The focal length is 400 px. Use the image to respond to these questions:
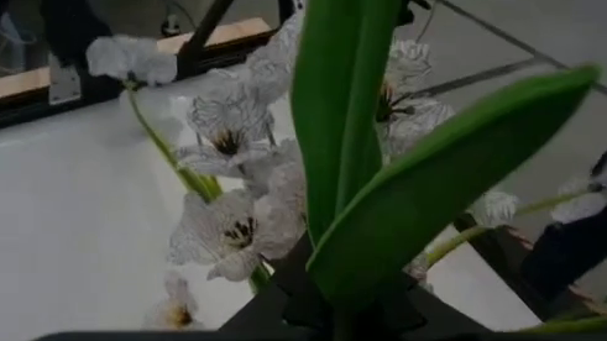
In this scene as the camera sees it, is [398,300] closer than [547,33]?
Yes

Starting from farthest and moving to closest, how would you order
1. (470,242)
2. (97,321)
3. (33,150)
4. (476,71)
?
(476,71)
(33,150)
(470,242)
(97,321)

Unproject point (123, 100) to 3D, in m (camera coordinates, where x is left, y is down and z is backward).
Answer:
(0.313, -0.121, -0.692)

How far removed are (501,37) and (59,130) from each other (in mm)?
2785

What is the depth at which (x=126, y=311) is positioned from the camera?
411 millimetres

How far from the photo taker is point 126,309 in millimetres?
413

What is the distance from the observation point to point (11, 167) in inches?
22.83

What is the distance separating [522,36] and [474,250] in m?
2.711

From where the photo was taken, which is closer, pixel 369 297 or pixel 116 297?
pixel 369 297

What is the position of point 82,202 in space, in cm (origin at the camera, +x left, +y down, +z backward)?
(29.4, 4.2, -52.4)

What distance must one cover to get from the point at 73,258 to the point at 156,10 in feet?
9.802

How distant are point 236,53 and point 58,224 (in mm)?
444

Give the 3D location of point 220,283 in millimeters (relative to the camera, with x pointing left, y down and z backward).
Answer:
(90, 123, -431)

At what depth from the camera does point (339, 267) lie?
7.5cm

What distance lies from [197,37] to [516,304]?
0.642 metres

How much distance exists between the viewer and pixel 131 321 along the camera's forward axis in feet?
1.321

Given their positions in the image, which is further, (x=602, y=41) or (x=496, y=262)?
(x=602, y=41)

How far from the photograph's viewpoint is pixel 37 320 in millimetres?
407

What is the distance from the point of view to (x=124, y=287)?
432 mm

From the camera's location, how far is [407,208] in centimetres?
6.8

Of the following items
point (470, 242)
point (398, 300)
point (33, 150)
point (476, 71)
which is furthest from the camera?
point (476, 71)

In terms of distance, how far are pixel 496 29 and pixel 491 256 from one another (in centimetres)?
275.0

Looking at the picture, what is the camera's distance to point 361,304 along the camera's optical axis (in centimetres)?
7.5
